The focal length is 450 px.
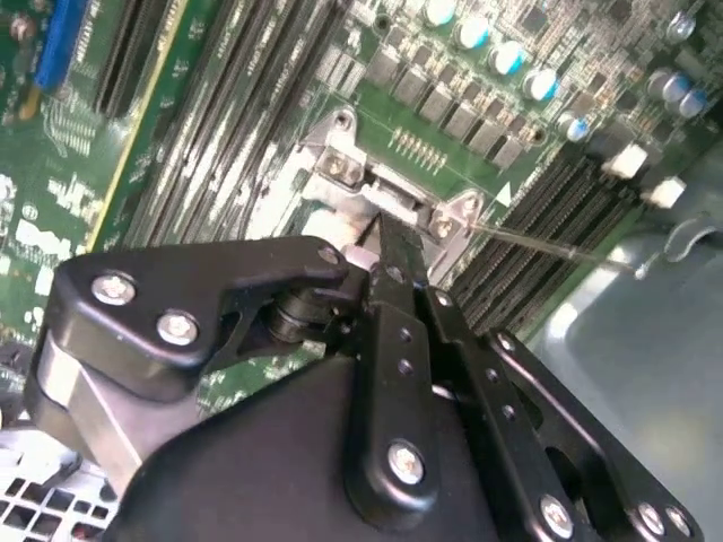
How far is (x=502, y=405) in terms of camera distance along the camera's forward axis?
87mm

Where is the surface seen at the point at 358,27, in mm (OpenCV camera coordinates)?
(0, -77, 142)

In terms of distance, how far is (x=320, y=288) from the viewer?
0.109 metres

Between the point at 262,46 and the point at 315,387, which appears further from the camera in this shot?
the point at 262,46

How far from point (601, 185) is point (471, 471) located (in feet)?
0.422

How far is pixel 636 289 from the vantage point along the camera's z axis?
17.2 centimetres

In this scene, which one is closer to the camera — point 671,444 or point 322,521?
point 322,521

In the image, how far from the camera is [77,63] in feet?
0.473

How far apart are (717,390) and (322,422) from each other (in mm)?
126

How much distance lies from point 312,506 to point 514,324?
158 mm

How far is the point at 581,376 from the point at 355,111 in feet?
0.434

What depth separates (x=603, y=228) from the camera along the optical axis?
0.582 ft

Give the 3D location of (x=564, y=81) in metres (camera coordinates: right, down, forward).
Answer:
(0.070, -0.064, 0.152)

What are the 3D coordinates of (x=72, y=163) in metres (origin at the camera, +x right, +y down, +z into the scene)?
(-0.103, -0.038, 0.159)

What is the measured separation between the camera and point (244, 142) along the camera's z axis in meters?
0.156

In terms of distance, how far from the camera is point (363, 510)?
0.060 metres

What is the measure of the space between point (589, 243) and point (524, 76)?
0.073 m

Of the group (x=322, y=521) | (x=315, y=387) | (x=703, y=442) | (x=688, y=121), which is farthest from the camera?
(x=688, y=121)

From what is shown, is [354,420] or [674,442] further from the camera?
[674,442]

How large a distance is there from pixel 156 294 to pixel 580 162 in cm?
14.0

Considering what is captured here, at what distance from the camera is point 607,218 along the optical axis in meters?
0.175

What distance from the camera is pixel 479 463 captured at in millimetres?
79

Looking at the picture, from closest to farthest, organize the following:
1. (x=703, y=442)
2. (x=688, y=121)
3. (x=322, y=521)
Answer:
1. (x=322, y=521)
2. (x=703, y=442)
3. (x=688, y=121)
